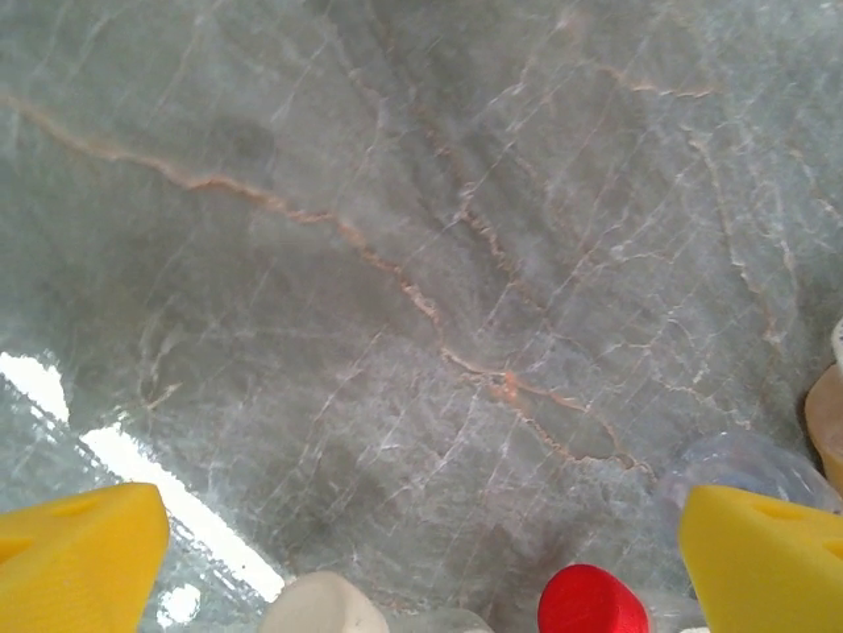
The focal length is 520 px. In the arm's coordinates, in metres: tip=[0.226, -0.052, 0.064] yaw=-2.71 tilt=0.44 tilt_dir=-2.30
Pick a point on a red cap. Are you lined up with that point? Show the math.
Red cap: pixel (593, 608)
Spot straight below the gripper: (341, 392)
Error right in the image ≈ 0.068 m
Error up in the image ≈ -0.074 m
Image right, in the arm's axes = (cos(yaw), sin(yaw)) = (cos(-2.71), sin(-2.71)) = (-0.908, -0.418)
Image up, in the arm's axes = (-sin(yaw), cos(yaw)) = (0.418, -0.908)
Move = error right × image right + error up × image up = 0.068 × (-0.908, -0.418) + (-0.074) × (0.418, -0.908) = (-0.093, 0.039) m
Target = tip + move = (0.226, -0.052) + (-0.093, 0.039) = (0.133, -0.013) m
Distance to move = √((-0.093)² + 0.039²) = 0.101 m
Lined up (within 0.02 m)? 0.101 ≥ 0.02, so no
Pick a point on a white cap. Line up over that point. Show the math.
White cap: pixel (323, 611)
Spot straight below the gripper: (341, 392)
Error right in the image ≈ -0.015 m
Error up in the image ≈ -0.042 m
Image right, in the arm's axes = (cos(yaw), sin(yaw)) = (cos(-2.71), sin(-2.71)) = (-0.908, -0.418)
Image up, in the arm's axes = (-sin(yaw), cos(yaw)) = (0.418, -0.908)
Move = error right × image right + error up × image up = -0.015 × (-0.908, -0.418) + (-0.042) × (0.418, -0.908) = (-0.004, 0.044) m
Target = tip + move = (0.226, -0.052) + (-0.004, 0.044) = (0.222, -0.008) m
Distance to move = √((-0.004)² + 0.044²) = 0.044 m
Lined up to begin with (within 0.02 m)? 0.044 ≥ 0.02, so no
